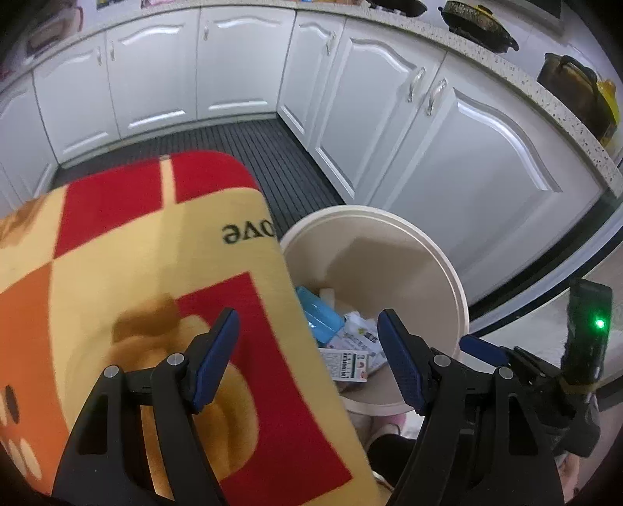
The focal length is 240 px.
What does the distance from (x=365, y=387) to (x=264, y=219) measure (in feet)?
1.085

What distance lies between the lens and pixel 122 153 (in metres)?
0.889

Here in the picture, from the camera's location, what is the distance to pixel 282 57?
0.918m

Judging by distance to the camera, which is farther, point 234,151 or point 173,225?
point 234,151

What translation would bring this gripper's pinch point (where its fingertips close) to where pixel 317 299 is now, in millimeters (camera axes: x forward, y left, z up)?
(283, -17, -42)

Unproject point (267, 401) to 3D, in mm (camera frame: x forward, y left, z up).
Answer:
(119, 23, -85)

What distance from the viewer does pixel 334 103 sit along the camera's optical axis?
0.757 m

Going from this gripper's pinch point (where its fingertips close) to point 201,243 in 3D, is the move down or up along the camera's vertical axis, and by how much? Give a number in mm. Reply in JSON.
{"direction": "up", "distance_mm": 43}

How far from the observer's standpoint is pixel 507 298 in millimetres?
395

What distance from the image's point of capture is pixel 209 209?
0.182 m

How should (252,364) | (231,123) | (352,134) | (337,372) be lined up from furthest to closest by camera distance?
(231,123) → (352,134) → (337,372) → (252,364)

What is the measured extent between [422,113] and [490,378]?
59.9 cm

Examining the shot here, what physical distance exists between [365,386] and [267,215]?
0.333 m

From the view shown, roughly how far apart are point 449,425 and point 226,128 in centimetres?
139.1

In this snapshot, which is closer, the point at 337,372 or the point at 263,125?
the point at 337,372

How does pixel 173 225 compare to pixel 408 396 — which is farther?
pixel 173 225

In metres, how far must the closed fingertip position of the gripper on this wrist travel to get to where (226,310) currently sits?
0.046

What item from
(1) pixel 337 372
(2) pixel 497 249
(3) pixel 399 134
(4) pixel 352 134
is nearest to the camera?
(1) pixel 337 372

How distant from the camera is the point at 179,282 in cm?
14.5

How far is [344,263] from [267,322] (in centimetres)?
26.9

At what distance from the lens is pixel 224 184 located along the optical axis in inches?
7.95

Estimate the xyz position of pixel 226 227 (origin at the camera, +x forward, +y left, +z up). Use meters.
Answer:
(0.177, 0.063, 0.021)

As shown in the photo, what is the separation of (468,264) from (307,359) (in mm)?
509

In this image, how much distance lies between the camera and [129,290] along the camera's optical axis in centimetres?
13.2

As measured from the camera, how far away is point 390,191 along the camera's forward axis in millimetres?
661

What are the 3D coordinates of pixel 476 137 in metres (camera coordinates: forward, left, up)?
(0.362, -0.350, 0.242)

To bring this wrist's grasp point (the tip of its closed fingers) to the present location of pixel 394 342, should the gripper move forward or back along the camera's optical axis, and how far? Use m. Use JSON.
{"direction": "back", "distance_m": 0.042}
